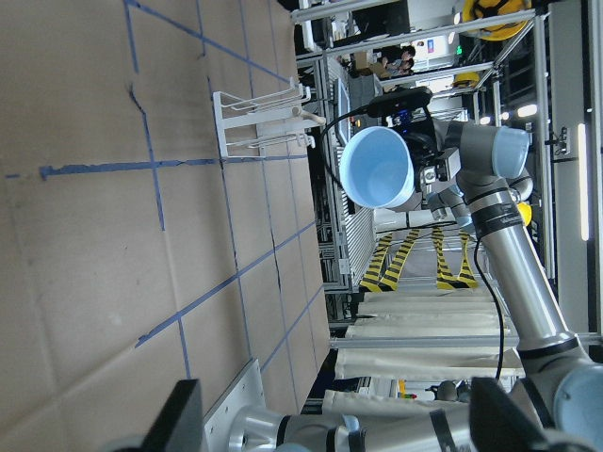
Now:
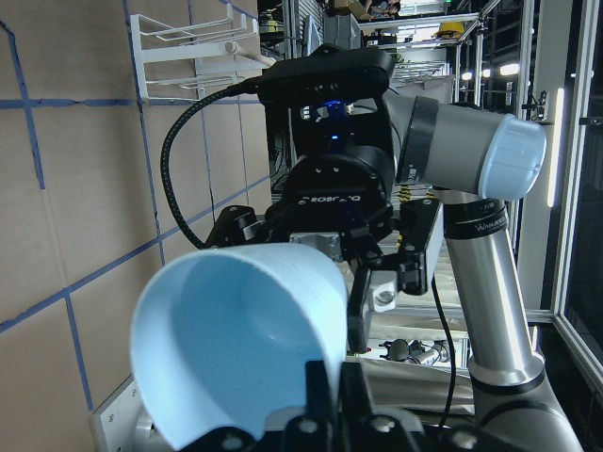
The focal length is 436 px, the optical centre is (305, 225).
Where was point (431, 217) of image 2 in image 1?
moved
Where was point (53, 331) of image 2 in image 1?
[171, 348]
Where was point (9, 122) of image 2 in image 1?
[143, 179]
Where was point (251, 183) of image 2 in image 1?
[301, 228]
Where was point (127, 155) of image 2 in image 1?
[214, 204]
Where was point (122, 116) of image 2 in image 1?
[210, 172]
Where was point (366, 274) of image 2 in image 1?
moved
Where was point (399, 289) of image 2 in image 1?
moved
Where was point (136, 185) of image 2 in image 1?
[221, 228]
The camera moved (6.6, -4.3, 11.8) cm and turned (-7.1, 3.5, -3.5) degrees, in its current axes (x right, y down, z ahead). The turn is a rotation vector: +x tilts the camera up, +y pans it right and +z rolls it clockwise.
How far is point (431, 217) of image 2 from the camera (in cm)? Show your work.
Match in image 1: it moved, so can't triangulate
Depth by eye ≈ 24.4 cm
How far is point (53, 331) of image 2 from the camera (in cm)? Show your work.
Match in image 1: (171, 348)
Lens distortion: small
Corrected for the turn = (171, 348) rotated by (7.1, -3.5, 3.5) degrees = (139, 284)
Disparity in x = 139 - 53 = 86 px
Pixels from centre = 139 - 305 = -166 px
Depth = (focal length × move right - pixels from centre × move ahead) / disparity = (436 × 6.6 - (-166) × 11.8) / 86 = (2877.6 - (-1958.8)) / 86 = 4836.4 / 86 = 56.2 cm
